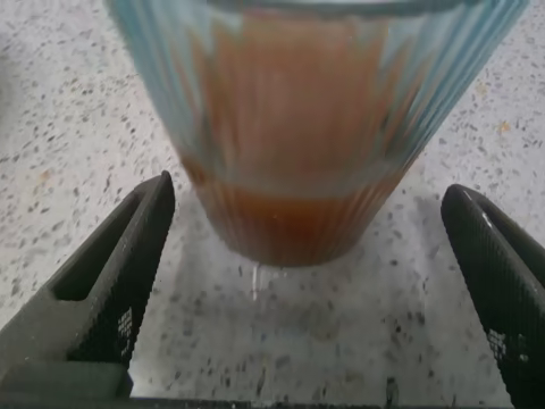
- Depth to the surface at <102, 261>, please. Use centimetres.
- ~8.9 centimetres
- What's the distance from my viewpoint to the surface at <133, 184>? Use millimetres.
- ~156 millimetres
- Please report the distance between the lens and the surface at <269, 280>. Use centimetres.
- ~13.7 centimetres
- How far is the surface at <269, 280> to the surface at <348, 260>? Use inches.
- ~1.2 inches
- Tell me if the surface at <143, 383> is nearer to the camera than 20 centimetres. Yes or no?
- yes
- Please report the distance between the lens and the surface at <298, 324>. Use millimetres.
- ~130 millimetres
